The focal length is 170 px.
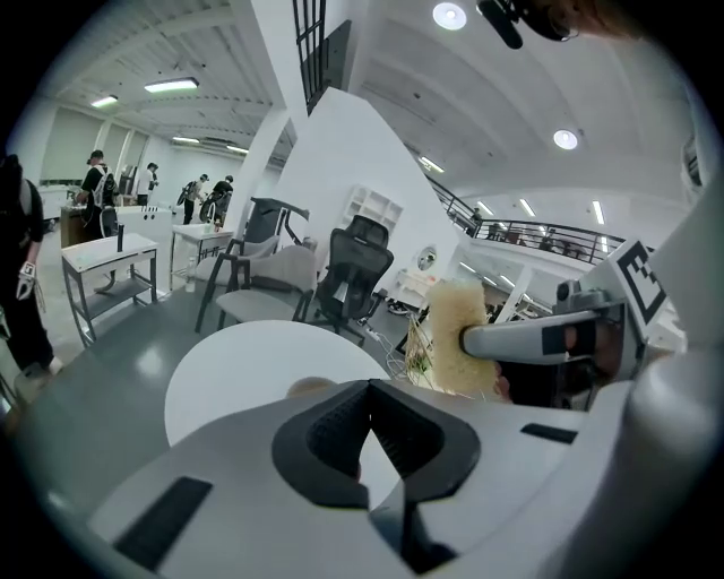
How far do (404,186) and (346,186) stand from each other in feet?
3.649

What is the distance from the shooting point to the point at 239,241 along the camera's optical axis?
1218mm

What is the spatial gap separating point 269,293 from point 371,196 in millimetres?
2327

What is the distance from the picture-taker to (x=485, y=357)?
0.105 meters

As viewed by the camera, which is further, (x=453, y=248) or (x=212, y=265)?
(x=453, y=248)

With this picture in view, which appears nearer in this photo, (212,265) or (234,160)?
(212,265)

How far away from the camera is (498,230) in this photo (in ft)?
15.125

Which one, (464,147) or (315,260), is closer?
(315,260)

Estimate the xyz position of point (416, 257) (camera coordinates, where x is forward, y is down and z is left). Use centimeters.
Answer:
(346.3, -74.2, -109.6)

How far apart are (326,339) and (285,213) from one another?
1.784 metres

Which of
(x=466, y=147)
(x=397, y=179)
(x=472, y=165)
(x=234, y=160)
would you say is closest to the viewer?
(x=397, y=179)

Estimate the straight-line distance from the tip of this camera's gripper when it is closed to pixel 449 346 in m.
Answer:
0.065

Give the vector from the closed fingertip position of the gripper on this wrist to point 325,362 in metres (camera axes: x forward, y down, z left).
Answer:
(0.312, 0.130, 0.111)

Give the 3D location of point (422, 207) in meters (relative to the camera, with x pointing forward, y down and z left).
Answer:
(3.144, -1.720, -1.166)

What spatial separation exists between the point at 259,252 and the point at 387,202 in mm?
2592

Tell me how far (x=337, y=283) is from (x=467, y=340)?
129.4cm

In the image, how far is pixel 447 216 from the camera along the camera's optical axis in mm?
3338

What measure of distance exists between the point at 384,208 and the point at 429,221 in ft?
3.426

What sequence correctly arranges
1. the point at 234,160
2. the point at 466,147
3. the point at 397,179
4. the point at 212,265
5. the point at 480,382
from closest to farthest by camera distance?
1. the point at 480,382
2. the point at 212,265
3. the point at 397,179
4. the point at 234,160
5. the point at 466,147

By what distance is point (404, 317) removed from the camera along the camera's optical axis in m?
3.136

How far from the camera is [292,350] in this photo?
0.412 m

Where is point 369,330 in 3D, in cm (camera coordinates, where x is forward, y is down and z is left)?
(213.7, 48.9, -5.9)

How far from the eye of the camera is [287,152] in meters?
3.460

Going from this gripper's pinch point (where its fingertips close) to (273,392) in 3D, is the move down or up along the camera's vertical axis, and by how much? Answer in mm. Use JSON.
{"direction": "down", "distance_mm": 145}

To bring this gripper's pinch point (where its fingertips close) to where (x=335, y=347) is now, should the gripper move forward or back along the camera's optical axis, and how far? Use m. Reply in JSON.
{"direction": "forward", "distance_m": 0.382}

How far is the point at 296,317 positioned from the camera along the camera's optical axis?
0.839 m

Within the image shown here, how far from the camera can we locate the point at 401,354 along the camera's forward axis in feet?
6.496
